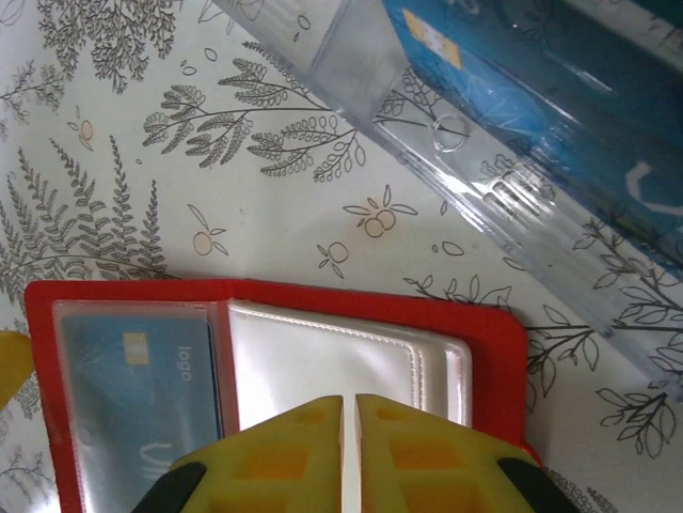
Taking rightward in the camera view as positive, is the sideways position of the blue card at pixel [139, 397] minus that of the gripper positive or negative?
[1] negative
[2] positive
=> [1] negative
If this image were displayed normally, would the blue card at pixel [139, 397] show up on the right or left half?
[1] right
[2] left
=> [2] left
